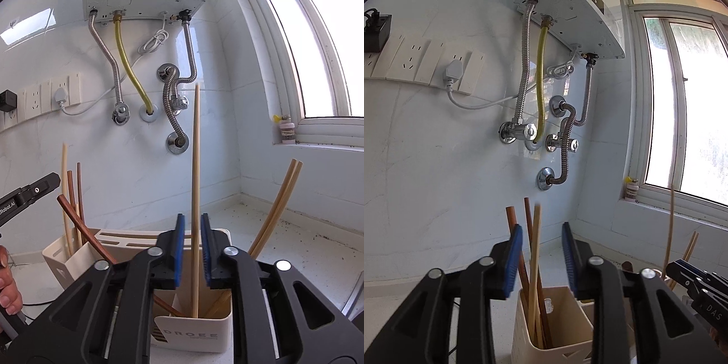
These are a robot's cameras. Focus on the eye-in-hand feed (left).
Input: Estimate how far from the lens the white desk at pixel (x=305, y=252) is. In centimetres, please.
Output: 28.3cm
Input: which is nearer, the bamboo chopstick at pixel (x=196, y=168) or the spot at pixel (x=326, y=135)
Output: the bamboo chopstick at pixel (x=196, y=168)
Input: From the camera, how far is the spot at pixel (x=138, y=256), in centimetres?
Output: 7.6cm
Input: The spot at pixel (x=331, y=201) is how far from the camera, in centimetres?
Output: 28.4cm
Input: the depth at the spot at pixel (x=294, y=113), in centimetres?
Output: 38.9cm
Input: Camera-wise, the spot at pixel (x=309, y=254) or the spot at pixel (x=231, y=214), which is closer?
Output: the spot at pixel (x=309, y=254)
